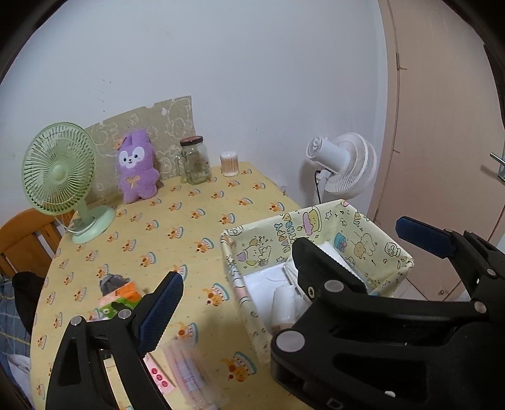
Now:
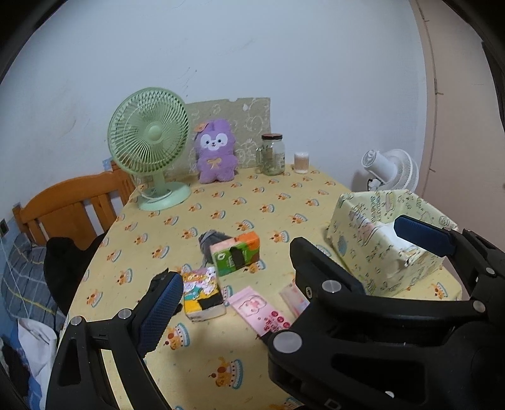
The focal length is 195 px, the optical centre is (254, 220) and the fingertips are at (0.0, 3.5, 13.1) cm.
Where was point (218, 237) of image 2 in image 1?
[113, 284]
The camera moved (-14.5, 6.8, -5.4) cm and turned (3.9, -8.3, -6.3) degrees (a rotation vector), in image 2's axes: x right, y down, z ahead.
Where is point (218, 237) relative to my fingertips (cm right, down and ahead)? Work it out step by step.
Same point in image 1: (113, 284)
Lens distortion: too large to triangulate
Estimated depth ~ 32.2 cm
Right of the camera = (x - centre x) * depth / focal length = (218 - 254) * 32.2 / 195 = -5.9 cm
Down from the camera = (y - centre y) * depth / focal length = (237 - 220) * 32.2 / 195 = 2.8 cm
Offset = (right, down, depth) - fingertips = (-5.9, 2.8, 32.2) - (0.0, 3.5, 13.1) = (-5.9, -0.7, 19.1) cm
If I closed now, would that point be between the fingertips? no
